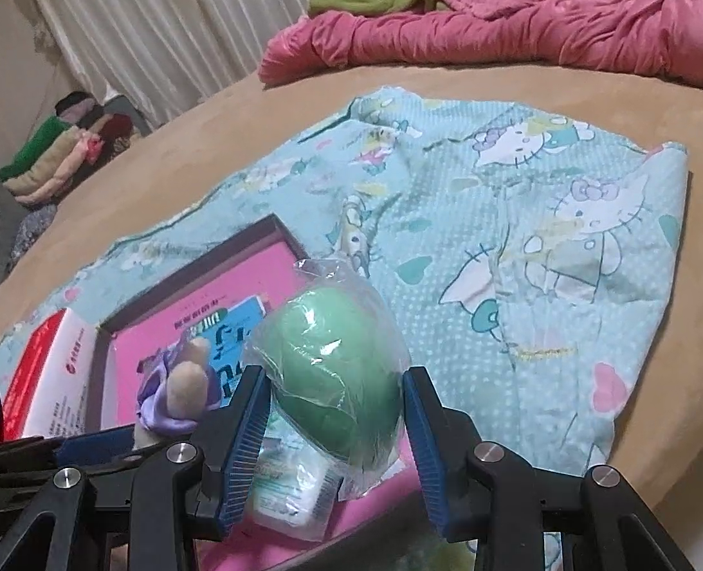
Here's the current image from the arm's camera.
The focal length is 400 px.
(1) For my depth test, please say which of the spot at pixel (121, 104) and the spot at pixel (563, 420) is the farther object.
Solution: the spot at pixel (121, 104)
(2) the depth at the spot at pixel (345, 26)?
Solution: roughly 80.8 cm
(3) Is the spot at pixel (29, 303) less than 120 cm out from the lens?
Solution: yep
